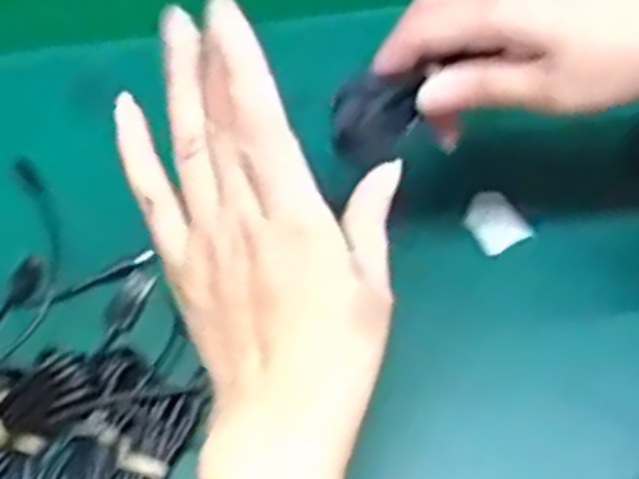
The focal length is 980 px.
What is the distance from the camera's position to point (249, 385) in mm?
342

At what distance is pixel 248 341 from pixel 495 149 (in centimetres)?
22.6

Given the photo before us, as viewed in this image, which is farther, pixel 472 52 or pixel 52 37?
pixel 52 37

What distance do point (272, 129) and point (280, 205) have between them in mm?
26

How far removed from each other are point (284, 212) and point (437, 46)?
0.316ft

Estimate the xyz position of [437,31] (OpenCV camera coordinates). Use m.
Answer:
(0.046, -0.081, 0.375)

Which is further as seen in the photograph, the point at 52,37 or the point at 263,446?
the point at 52,37

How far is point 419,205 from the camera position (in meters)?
0.515

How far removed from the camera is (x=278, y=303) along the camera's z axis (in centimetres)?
33.8

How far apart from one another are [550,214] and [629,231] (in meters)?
0.042

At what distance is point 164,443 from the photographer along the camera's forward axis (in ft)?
1.496

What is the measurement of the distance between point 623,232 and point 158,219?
10.25 inches

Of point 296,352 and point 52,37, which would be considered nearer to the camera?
point 296,352

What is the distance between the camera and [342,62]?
0.578 metres

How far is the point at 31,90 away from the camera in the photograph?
1.910 feet

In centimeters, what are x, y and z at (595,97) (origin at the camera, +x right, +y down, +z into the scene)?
(10.6, -5.5, 36.9)

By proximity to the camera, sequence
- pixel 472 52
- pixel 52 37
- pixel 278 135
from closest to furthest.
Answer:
pixel 278 135
pixel 472 52
pixel 52 37

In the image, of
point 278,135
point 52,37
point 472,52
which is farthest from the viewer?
point 52,37

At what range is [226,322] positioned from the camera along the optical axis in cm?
34.7

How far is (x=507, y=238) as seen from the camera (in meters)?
0.499

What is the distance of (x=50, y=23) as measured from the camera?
2.312 feet

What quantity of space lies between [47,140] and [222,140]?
27.1 centimetres

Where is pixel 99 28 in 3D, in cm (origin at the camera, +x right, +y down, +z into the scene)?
(-15.6, -15.1, 70.7)
